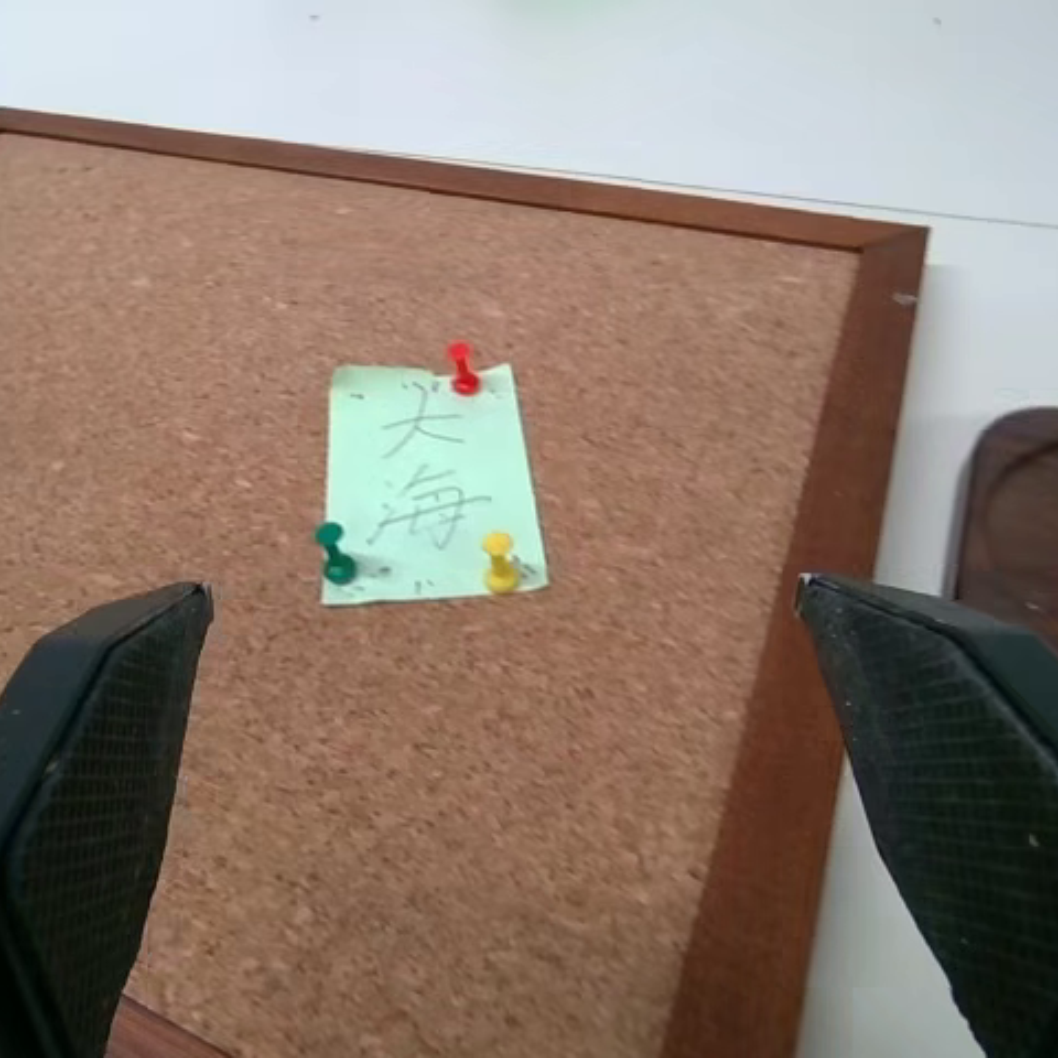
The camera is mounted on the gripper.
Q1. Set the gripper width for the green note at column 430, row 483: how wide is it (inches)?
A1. Close to 2.0 in.

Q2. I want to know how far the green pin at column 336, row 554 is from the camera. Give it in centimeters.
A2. Its depth is about 19.3 cm.

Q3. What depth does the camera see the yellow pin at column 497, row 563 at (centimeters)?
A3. 18.3 cm or so.

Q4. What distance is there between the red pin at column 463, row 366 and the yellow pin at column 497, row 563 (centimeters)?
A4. Just about 7.0 cm.

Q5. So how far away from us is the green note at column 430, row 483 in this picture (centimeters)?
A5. I'd say 21.2 cm.

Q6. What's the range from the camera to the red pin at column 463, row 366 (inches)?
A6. It's 9.1 in away.

